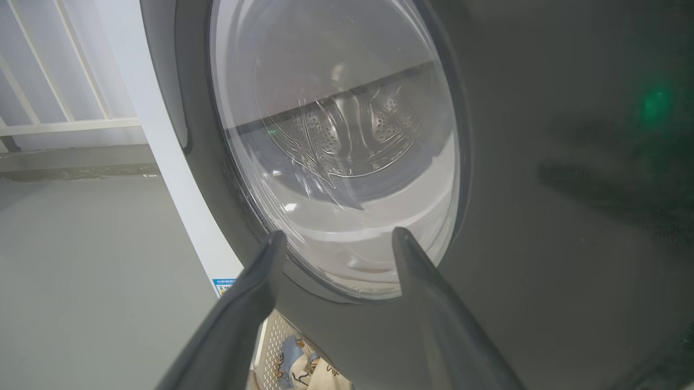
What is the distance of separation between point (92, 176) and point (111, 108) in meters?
0.324

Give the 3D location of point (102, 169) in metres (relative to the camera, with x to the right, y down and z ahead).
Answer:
(-1.057, -0.084, 1.146)

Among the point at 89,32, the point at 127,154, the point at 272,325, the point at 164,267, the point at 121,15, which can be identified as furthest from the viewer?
the point at 127,154

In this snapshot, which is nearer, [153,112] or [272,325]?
[153,112]

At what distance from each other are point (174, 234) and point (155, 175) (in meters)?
0.493

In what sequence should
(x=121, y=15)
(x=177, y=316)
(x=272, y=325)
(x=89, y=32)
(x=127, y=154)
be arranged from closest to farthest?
(x=121, y=15)
(x=272, y=325)
(x=177, y=316)
(x=89, y=32)
(x=127, y=154)

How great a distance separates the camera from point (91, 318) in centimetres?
61.1

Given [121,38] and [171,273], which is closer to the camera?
[121,38]

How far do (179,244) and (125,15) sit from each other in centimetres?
68.3

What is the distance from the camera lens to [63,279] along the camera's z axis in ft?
2.327

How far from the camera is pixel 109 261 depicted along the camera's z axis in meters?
0.769

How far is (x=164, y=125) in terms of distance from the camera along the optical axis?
383mm

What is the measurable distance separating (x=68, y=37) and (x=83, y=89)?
199mm

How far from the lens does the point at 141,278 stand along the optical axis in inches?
28.13

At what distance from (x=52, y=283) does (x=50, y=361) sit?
275 mm

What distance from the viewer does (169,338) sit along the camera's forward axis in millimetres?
572

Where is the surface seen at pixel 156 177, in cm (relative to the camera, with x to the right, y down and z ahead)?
(-84.4, -4.7, 119.8)

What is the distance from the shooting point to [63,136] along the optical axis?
1207 mm

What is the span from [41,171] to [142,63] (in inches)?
53.21

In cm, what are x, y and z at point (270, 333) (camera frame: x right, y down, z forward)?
(-13.5, 26.3, 48.7)

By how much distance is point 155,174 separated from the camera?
1202 millimetres

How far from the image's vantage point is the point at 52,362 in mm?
519

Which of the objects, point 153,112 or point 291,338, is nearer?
point 153,112
